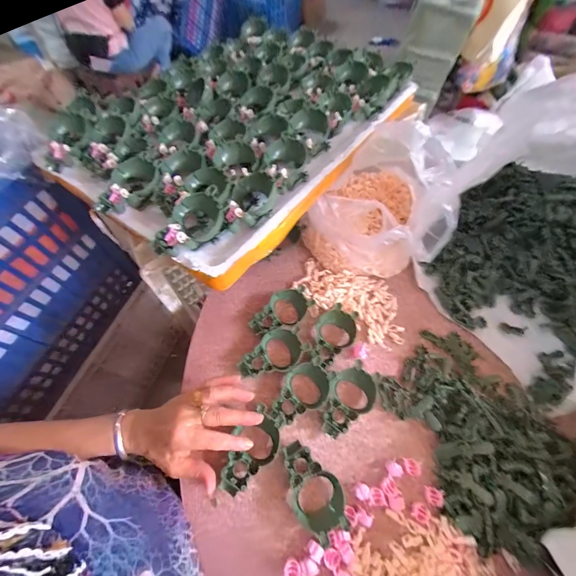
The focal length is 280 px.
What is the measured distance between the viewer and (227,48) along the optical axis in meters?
0.56

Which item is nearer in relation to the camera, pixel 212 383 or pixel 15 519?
pixel 15 519

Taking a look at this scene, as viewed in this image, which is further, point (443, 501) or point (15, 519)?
point (443, 501)

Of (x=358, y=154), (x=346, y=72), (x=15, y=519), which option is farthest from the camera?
(x=346, y=72)

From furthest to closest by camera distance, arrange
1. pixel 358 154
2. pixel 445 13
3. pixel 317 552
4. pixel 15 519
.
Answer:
pixel 445 13
pixel 358 154
pixel 317 552
pixel 15 519

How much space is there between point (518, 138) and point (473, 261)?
0.18 meters

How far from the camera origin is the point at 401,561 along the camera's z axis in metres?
0.32

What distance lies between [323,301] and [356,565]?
0.32 meters

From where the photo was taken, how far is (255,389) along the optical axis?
40.2 cm

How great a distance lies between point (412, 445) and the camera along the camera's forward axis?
378mm

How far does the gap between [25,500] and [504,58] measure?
238.7cm

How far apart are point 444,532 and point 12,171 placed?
78.0 cm

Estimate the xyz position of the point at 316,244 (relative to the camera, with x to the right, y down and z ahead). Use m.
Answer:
(0.050, -0.076, 0.488)

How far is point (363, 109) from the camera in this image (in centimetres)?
49.5

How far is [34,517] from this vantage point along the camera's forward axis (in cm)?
20.6

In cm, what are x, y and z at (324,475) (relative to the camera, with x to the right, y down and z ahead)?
(4.4, 22.8, 34.2)

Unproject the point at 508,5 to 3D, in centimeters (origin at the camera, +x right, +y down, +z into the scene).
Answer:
(95.7, -122.8, 122.1)

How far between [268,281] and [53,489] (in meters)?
0.35

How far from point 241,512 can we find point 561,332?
0.54 metres

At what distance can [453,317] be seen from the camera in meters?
0.45

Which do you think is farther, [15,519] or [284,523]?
[284,523]

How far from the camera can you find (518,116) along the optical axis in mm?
361

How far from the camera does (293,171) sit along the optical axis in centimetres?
39.7
